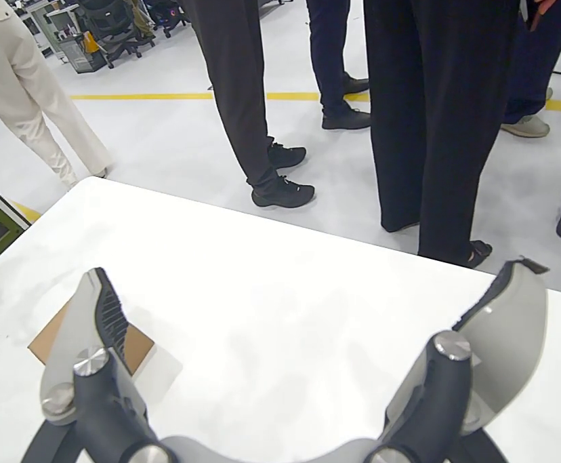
At what distance from the camera does the spot at pixel (223, 178) appear? No need to be exact. Reply in plain English.
Answer: The depth of the spot at pixel (223, 178) is 1616mm.
How far do you reckon the spot at pixel (174, 211) is from the spot at pixel (253, 251)? No need to be exact. Reply in plain English.
Answer: Going straight from the spot at pixel (174, 211) to the spot at pixel (253, 251) covers 201mm.
Does the gap between the lens and the spot at pixel (279, 253) exceed 280mm? Yes or no?
Answer: Yes
What's the 3D distance the spot at pixel (223, 178) to the spot at pixel (192, 459)? No need to be exact. Reply in plain English.
Answer: Between the spot at pixel (223, 178) and the spot at pixel (192, 459), the distance is 1608mm.
How much further away from here is the spot at pixel (253, 251) than the spot at pixel (192, 459)? No need to be exact. Reply in plain English.
Answer: The spot at pixel (253, 251) is farther from the camera than the spot at pixel (192, 459) by 421mm.
